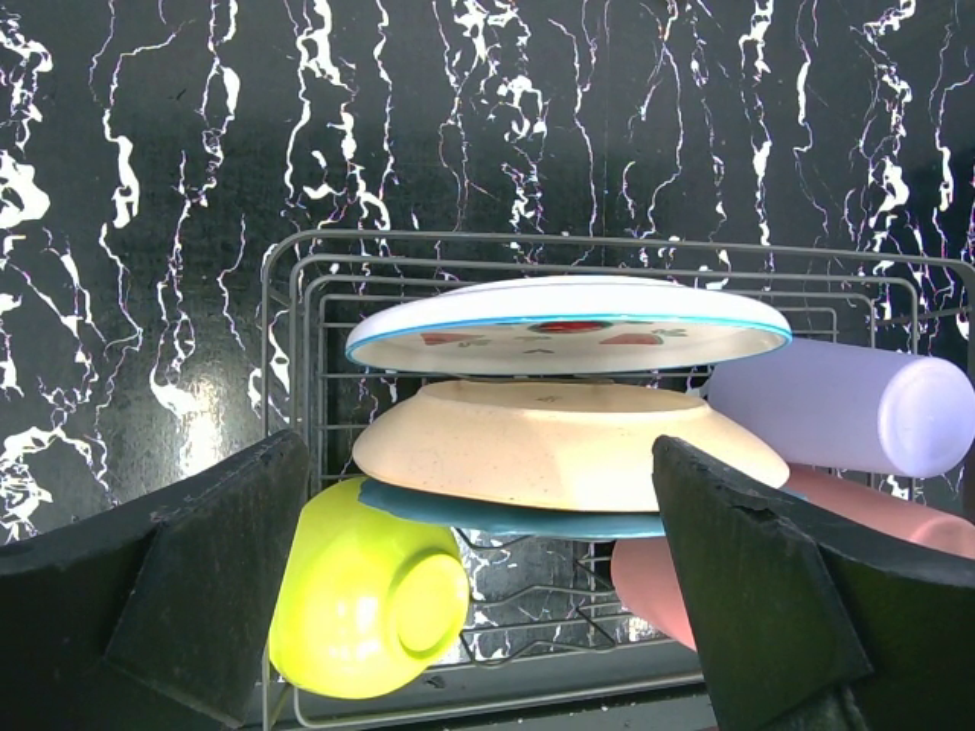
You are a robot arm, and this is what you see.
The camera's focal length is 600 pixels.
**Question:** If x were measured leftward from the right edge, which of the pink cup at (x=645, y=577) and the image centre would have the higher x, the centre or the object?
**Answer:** the centre

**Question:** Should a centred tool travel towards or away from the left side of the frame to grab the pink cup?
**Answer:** away from

